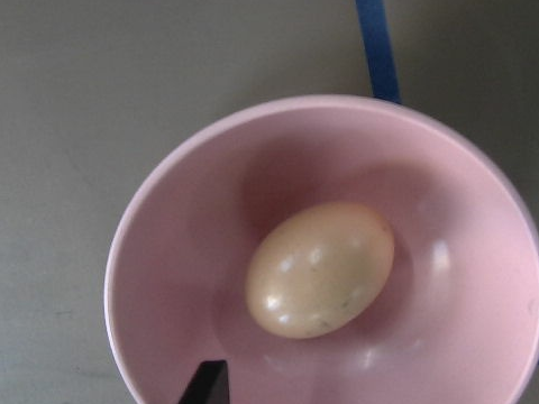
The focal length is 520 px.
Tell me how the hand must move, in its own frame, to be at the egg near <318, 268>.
left: 2.1 cm, up: 2.7 cm and forward: 2.0 cm
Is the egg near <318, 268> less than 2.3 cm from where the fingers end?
no
